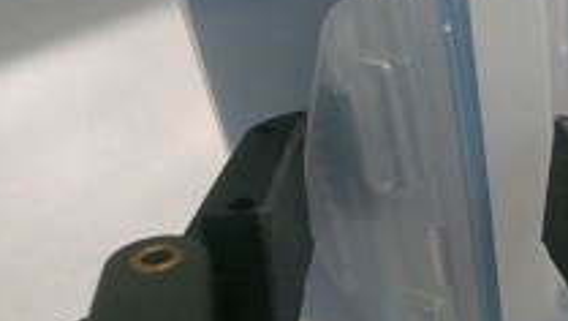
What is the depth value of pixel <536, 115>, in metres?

0.126

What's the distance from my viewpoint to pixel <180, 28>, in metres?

0.255

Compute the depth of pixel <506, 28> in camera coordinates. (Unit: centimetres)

10.4

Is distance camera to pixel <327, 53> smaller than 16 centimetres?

Yes

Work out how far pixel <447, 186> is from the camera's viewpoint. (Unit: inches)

3.9

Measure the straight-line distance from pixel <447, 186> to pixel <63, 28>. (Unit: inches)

7.3

